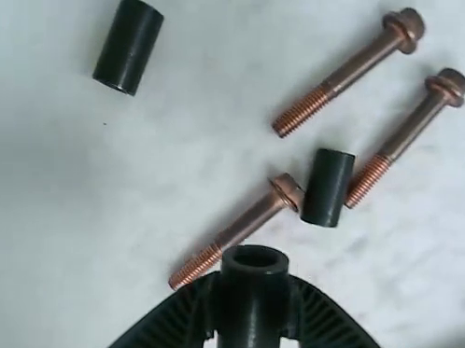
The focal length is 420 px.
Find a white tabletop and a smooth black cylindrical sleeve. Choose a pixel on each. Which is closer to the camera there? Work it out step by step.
White tabletop: pixel (48, 187), depth ≈ 18.3 cm
Smooth black cylindrical sleeve: pixel (252, 337), depth ≈ 12.2 cm
Compare the depths: 12.2 < 18.3
Closer: smooth black cylindrical sleeve
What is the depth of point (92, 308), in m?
0.20
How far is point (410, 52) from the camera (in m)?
0.18
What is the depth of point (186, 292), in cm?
12.1
